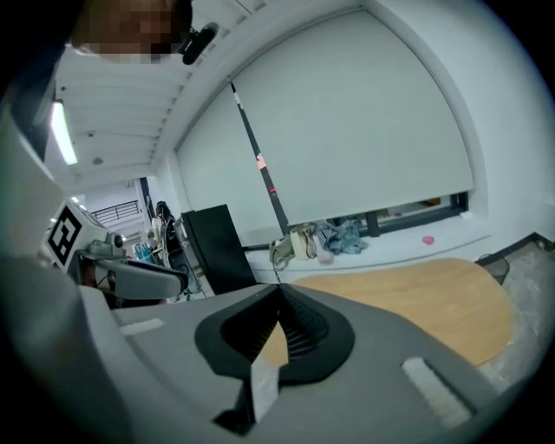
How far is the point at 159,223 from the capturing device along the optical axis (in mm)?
1412

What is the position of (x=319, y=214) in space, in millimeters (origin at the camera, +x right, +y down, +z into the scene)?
(341, -36, 1120)

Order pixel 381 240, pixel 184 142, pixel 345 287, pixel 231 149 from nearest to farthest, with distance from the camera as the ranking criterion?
pixel 345 287, pixel 381 240, pixel 231 149, pixel 184 142

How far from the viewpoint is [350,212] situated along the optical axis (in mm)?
977

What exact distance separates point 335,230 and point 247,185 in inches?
38.54

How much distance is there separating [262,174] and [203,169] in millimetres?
1030

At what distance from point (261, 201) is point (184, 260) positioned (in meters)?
1.42

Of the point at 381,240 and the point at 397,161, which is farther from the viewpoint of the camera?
the point at 381,240

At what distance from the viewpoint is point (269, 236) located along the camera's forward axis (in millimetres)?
1414

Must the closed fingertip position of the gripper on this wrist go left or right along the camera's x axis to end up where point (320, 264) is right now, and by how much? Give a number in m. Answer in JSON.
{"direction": "right", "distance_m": 0.313}

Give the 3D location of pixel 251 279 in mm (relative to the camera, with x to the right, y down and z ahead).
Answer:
(-266, 548, 1095)

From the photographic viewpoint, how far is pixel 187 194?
2.03 m

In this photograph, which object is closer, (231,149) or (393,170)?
(393,170)

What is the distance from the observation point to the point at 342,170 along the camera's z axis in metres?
0.91

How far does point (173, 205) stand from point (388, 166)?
3052 millimetres

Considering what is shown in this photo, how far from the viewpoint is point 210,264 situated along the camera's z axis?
837 mm

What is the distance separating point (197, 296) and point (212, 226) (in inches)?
57.92

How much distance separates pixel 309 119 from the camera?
885 millimetres

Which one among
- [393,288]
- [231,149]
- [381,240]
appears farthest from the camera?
[231,149]

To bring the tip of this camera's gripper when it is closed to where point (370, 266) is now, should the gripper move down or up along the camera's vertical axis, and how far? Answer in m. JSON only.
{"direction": "down", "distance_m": 0.266}

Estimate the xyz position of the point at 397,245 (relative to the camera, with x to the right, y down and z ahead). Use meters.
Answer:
(0.795, 0.185, 0.705)

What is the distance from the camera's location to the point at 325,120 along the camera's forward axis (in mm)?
833

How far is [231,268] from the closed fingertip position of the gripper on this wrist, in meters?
1.00

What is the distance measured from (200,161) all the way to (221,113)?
2.416 feet

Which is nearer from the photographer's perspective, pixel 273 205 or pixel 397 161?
pixel 397 161

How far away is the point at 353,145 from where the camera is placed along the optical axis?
0.80 metres

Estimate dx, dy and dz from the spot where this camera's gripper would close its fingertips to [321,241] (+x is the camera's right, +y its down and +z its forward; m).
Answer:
(0.276, 0.098, 0.729)
